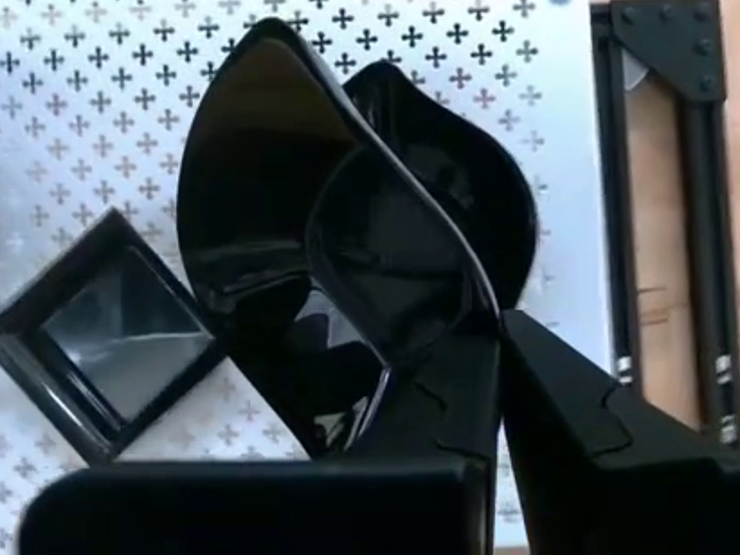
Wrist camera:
the small black plate at (103, 345) how wide
Answer in m. Answer in a sentence.
Answer:
Edge to edge, the small black plate at (103, 345) spans 0.063 m.
Compute the depth of the small black plate at (103, 345) in camera coordinates. Answer in m. Answer in a sentence.
Answer:
The distance between the lens and the small black plate at (103, 345) is 0.199 m.
